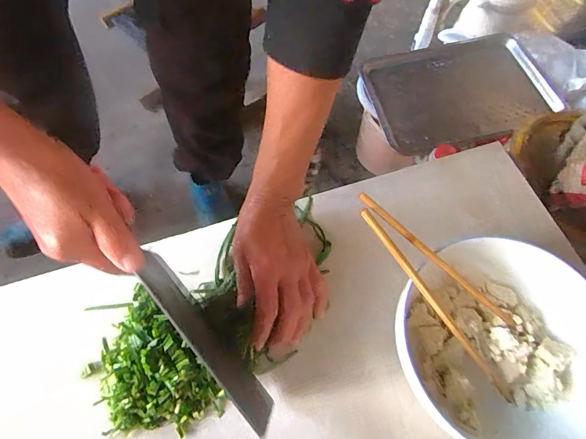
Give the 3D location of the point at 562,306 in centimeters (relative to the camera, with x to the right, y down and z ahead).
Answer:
(25.3, 8.2, 34.5)

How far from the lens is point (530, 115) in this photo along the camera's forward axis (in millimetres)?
703

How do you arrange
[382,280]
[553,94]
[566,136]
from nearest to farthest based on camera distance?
[382,280]
[566,136]
[553,94]

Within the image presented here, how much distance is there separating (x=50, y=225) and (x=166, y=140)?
2.645 feet

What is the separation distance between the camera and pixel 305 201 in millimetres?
441

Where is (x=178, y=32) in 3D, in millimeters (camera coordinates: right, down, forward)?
(-146, -238, 477)

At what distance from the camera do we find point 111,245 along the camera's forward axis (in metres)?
0.27

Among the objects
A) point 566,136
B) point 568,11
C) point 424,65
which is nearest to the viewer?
point 566,136

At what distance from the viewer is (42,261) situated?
826 mm

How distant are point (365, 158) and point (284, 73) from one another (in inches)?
25.34

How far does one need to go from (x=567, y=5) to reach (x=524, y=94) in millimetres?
480

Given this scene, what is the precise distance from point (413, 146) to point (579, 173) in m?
0.28

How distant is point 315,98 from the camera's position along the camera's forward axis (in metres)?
0.32

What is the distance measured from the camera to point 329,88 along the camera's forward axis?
0.32 meters

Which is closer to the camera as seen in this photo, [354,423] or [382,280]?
[354,423]

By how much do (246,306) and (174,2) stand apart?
0.37m

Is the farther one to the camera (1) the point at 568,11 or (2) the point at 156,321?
(1) the point at 568,11

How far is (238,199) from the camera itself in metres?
0.87

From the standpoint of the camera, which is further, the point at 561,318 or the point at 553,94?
the point at 553,94

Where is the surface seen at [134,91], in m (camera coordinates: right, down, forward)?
(-0.423, -0.342, 1.003)

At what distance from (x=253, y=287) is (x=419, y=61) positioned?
2.337 ft

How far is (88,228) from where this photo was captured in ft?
0.88

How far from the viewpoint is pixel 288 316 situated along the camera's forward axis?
13.79 inches
